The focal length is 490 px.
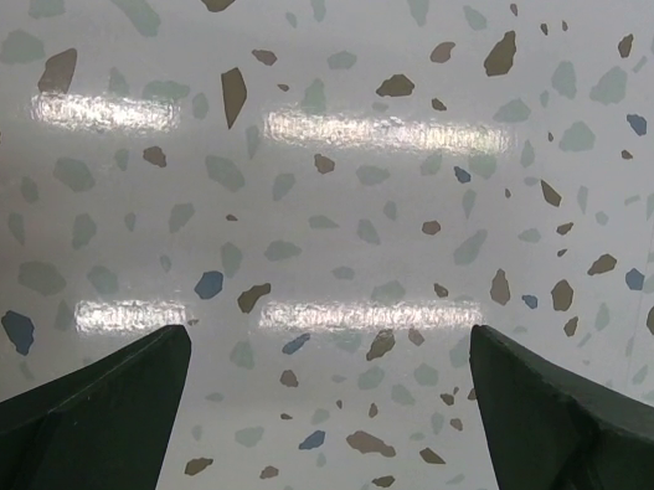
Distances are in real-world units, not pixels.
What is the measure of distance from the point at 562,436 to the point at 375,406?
19.2 centimetres

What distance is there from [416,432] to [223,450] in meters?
0.107

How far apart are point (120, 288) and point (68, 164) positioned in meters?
0.061

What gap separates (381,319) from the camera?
0.257 metres

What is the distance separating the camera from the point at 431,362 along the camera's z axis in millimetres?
266

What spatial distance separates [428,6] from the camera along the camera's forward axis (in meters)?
0.233

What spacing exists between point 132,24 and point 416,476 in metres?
0.277

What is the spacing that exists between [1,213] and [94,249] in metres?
0.041

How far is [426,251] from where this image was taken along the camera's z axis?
25.5 centimetres

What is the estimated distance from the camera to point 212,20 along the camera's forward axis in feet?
0.723

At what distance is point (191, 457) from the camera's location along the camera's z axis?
0.254m

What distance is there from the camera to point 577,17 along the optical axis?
0.804 ft

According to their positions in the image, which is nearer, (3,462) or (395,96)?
(3,462)

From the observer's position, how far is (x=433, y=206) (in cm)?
25.1

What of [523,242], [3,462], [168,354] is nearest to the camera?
[3,462]

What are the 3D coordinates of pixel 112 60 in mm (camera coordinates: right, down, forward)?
(-94, -81, 217)

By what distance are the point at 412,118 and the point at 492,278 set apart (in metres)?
0.098

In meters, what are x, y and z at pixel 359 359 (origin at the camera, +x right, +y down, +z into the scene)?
(0.018, 0.062, 0.259)

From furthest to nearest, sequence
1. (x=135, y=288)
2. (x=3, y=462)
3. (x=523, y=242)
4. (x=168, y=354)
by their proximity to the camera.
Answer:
(x=523, y=242), (x=135, y=288), (x=168, y=354), (x=3, y=462)

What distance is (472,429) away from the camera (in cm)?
27.8

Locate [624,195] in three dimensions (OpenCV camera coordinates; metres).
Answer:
(0.171, -0.029, 0.267)

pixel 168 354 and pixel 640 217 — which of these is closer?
pixel 168 354

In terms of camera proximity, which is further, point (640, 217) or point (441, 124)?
point (640, 217)
